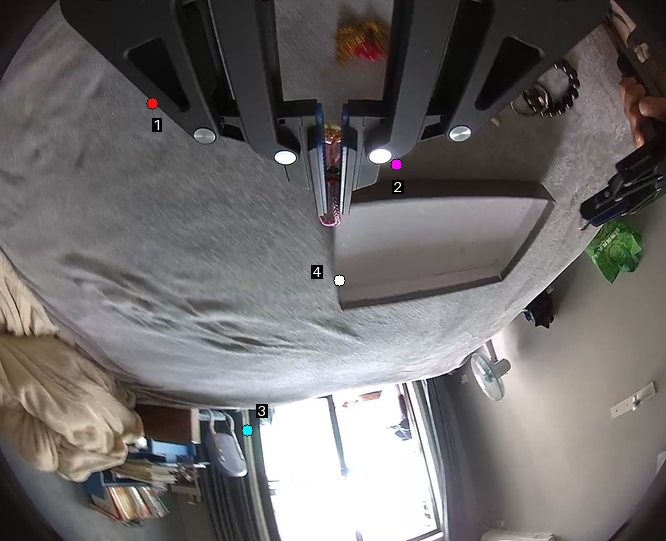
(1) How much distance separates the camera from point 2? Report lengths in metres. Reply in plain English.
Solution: The range from the camera to point 2 is 0.2 meters.
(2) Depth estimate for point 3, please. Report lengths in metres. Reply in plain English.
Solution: The camera sees point 3 at a depth of 1.9 meters.
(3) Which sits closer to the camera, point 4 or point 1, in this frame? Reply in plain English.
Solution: Of point 4 and point 1, the camera is closer to point 1.
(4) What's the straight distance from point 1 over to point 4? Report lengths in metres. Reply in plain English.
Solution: The distance from point 1 to point 4 is 0.3 meters.
